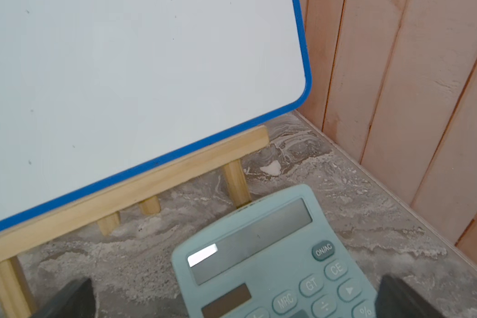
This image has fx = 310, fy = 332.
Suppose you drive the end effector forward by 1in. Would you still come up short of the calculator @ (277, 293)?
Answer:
yes
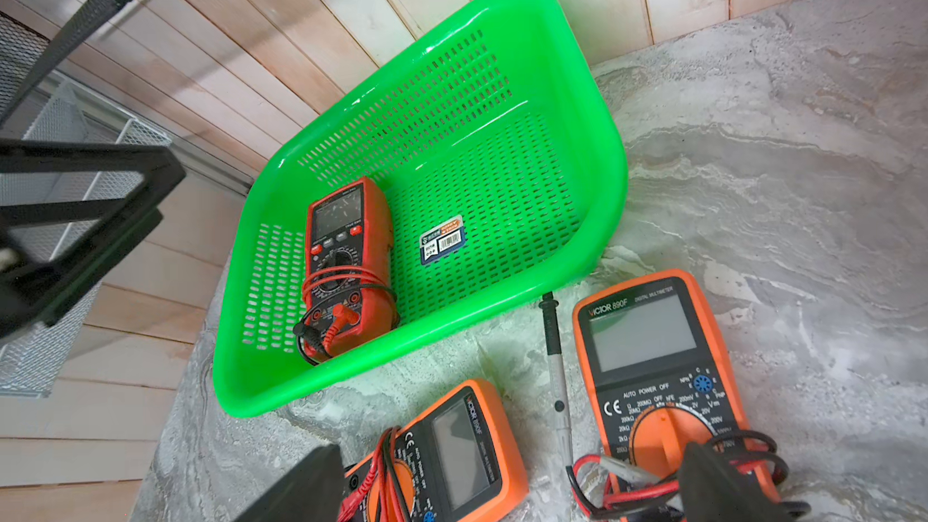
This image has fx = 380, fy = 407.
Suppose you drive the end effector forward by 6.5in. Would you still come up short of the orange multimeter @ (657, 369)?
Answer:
no
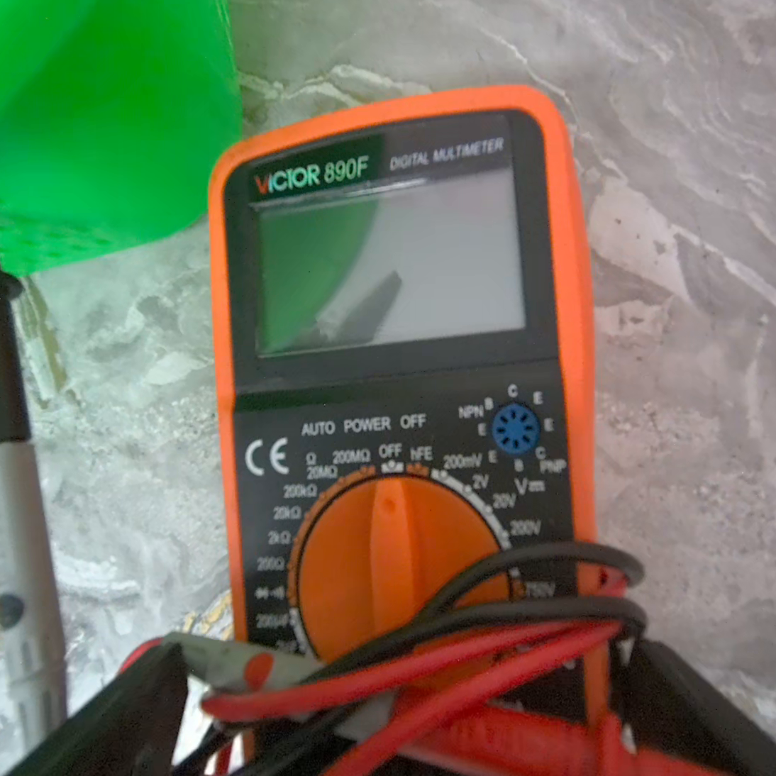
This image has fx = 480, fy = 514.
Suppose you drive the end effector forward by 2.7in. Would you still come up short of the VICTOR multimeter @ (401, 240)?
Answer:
no
